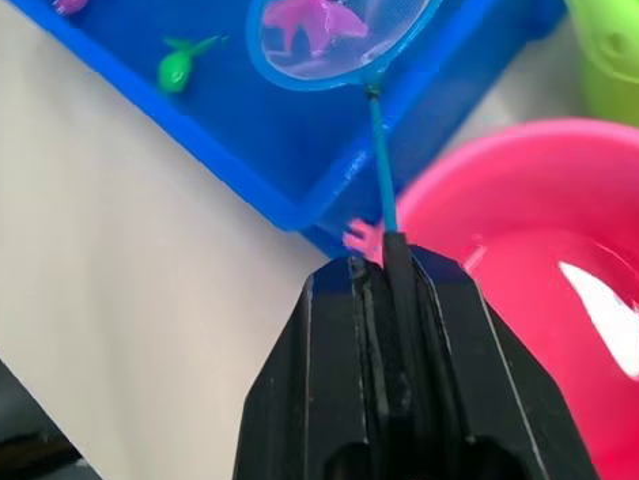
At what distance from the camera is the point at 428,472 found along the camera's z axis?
0.205ft

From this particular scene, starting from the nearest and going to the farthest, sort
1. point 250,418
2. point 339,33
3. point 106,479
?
point 250,418, point 339,33, point 106,479

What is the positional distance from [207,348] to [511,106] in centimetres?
19.6

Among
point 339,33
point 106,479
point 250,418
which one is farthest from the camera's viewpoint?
point 106,479

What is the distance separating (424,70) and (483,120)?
8.5 centimetres

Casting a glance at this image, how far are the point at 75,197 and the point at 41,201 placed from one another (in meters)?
0.028

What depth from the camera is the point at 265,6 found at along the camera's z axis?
17.8 centimetres

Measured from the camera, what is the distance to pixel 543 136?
159 millimetres

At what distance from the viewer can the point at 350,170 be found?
186 millimetres

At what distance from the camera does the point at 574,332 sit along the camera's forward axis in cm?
20.5

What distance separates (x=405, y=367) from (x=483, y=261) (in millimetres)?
162

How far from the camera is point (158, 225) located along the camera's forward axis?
312 mm

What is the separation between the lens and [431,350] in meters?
0.067

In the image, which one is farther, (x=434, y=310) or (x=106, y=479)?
(x=106, y=479)

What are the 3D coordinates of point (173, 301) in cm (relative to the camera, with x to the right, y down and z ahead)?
(-7.9, 3.3, 29.6)

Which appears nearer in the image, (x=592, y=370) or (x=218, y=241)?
(x=592, y=370)

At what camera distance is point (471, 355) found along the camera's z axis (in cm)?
6.3

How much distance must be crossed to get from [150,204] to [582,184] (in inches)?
9.30

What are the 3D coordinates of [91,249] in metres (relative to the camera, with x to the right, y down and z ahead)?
(-0.136, 0.005, 0.327)

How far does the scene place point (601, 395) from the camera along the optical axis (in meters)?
0.197

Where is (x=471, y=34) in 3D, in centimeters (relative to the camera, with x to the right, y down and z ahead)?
(5.3, -7.2, 18.1)

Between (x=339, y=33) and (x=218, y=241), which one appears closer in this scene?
(x=339, y=33)
